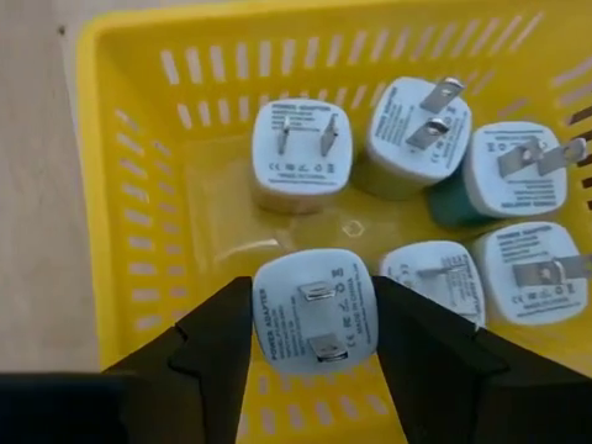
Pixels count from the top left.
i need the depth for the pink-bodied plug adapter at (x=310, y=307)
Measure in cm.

approximately 9.6 centimeters

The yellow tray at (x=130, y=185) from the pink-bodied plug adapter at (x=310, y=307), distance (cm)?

approximately 5.8 centimeters

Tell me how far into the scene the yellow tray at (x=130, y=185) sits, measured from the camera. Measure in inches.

approximately 4.2 inches

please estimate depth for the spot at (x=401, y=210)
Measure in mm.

approximately 154 millimeters

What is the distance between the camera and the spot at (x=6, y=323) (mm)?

approximately 132 millimeters

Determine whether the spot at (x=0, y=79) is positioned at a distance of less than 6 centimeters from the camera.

nope

